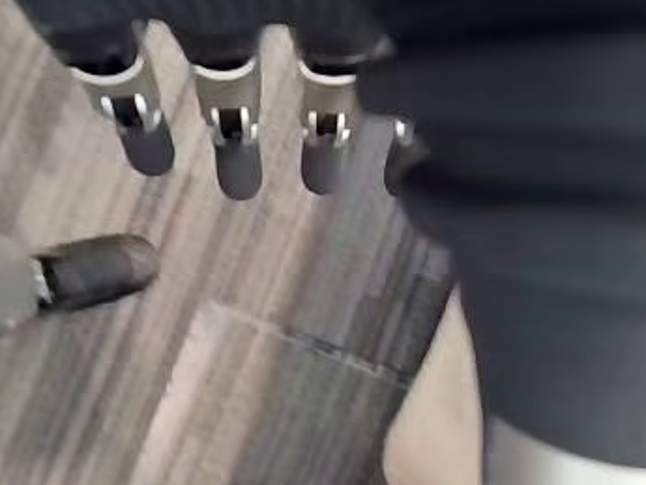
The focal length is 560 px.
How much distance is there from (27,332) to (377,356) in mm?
363

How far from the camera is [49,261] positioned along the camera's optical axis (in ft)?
1.661

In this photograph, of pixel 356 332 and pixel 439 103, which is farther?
pixel 356 332

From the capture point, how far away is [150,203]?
561 millimetres

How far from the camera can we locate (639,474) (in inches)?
2.18

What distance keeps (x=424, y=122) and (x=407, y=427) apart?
52.2 cm

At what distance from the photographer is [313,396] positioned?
1.988 feet

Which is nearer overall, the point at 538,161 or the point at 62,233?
the point at 538,161

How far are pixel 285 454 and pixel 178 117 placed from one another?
1.218 ft

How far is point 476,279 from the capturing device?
0.204ft

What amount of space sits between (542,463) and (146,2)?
0.080 m

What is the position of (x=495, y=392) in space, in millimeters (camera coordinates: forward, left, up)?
(64, -20, -17)

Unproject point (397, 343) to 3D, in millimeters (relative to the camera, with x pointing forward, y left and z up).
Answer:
(639, -85, -116)

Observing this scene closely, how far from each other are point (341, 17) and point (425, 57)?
0.022 m

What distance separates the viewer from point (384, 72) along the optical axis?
0.065m

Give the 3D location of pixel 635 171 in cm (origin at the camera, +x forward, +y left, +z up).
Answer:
(5.0, -2.7, 0.6)

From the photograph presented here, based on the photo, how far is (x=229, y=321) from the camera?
0.583 meters

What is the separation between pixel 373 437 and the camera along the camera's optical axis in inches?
24.80

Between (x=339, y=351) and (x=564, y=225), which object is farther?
(x=339, y=351)

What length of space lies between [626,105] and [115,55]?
0.098m

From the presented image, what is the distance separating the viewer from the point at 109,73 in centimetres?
12.5
